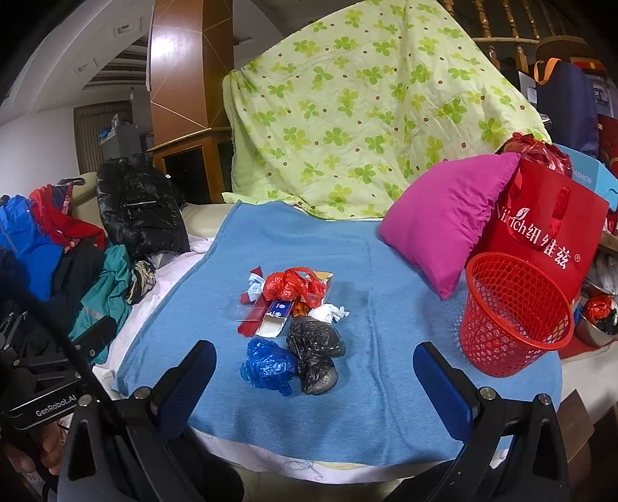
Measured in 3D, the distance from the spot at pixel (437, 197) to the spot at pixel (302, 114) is 828mm.
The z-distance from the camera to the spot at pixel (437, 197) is 494mm.
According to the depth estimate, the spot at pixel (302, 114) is 964mm from the camera.
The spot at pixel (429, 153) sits 764mm from the camera.
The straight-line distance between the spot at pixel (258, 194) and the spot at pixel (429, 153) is 834mm.
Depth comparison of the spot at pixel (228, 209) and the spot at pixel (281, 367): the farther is the spot at pixel (228, 209).
